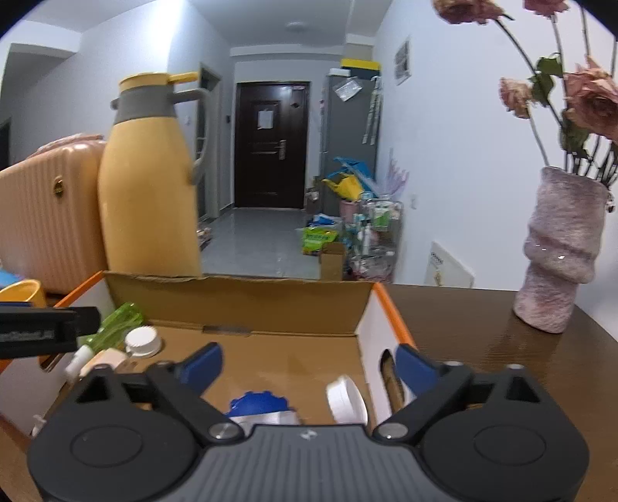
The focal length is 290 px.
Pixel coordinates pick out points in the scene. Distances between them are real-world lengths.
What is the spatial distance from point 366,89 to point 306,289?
2.81 m

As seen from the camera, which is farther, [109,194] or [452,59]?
[452,59]

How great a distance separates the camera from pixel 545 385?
23.1 centimetres

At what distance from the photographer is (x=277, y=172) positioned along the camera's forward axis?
13.918 feet

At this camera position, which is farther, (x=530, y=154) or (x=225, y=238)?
(x=225, y=238)

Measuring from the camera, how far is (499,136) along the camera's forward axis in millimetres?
721

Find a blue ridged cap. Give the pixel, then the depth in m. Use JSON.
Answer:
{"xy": [257, 404], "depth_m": 0.204}

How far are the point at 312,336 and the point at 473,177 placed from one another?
98.2 cm

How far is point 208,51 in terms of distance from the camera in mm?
2560

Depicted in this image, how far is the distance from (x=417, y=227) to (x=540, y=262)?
130.4 cm

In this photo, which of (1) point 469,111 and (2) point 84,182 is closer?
(2) point 84,182

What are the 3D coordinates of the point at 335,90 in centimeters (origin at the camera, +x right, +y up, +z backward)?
(24.9, 182.3, -235.4)

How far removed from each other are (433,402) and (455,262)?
1148 mm

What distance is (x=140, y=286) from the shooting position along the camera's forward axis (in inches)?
11.50

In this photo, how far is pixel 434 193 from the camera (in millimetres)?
1310

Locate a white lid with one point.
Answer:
(346, 398)

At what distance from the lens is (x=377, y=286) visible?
0.925ft

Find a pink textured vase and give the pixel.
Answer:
(560,251)

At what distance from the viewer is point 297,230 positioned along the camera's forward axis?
3.53 metres

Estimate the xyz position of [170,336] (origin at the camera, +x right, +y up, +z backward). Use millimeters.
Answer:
(-160, -66, -296)
